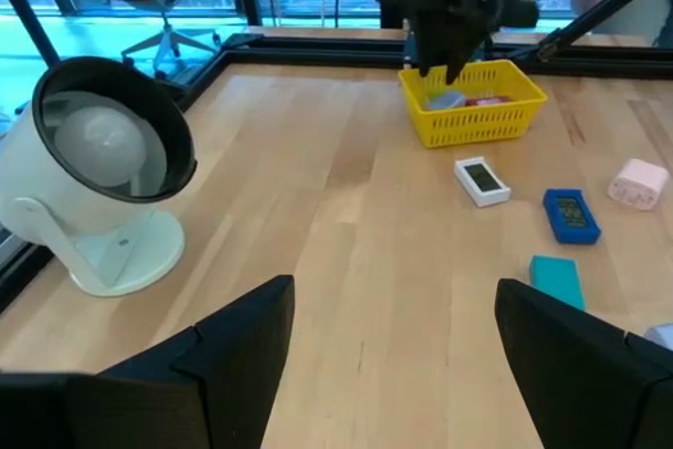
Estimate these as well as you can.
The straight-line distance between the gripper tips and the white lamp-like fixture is 27 cm.
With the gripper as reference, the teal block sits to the right.
